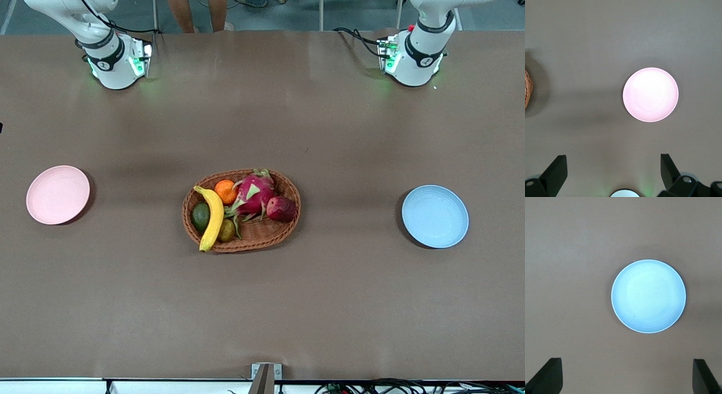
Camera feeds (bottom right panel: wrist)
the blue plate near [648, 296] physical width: 20.1 centimeters
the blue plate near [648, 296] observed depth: 60.8 centimeters
